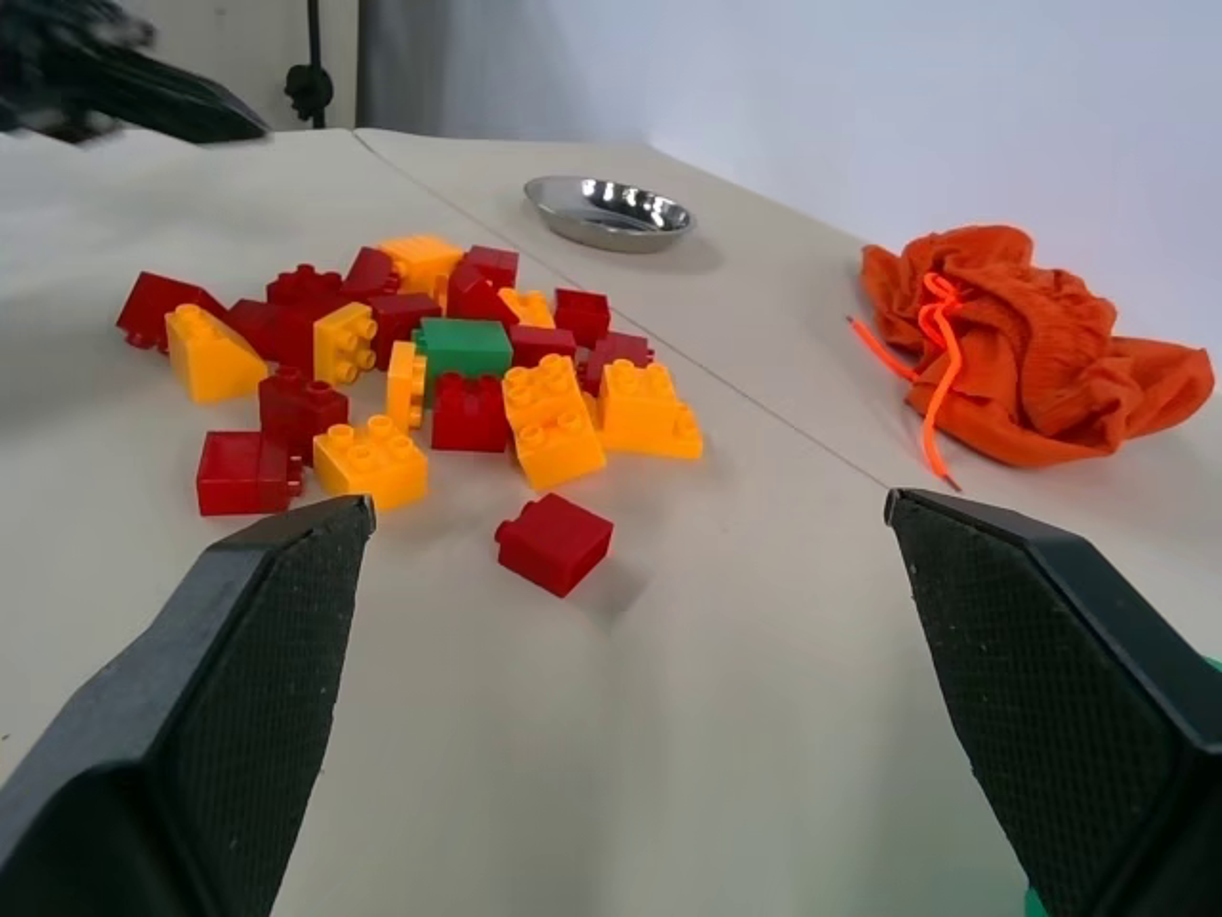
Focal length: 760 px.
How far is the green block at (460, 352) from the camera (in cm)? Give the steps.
Physical size ≈ 3.6 cm
Endpoints: (429, 360), (509, 342)
Size in pixels = √((509 − 429)² + (360 − 342)²) = 82 px
Distance from the camera = focal length × physical size ÷ size in pixels = 760 × 3.6 ÷ 82 = 33.4 cm
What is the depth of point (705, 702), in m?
0.234
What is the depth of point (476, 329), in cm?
34.7
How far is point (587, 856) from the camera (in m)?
0.187
